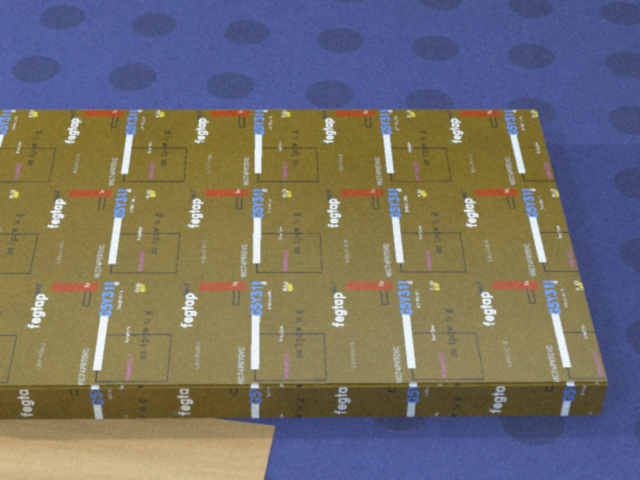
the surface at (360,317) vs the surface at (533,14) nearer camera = the surface at (360,317)
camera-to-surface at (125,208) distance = 52 cm
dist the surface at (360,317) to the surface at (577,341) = 8 cm
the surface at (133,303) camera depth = 48 cm
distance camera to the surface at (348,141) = 55 cm
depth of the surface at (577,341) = 47 cm
